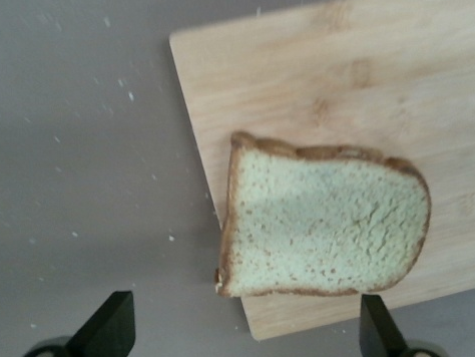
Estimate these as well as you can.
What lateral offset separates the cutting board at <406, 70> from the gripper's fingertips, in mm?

right by 95 mm

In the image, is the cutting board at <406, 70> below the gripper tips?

no

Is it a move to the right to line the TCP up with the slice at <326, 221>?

yes

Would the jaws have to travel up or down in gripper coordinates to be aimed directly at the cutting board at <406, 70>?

up

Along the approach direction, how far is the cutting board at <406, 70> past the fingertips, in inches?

3.7 in

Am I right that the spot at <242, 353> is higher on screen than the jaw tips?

no

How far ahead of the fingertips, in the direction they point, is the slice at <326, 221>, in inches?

4.0 in

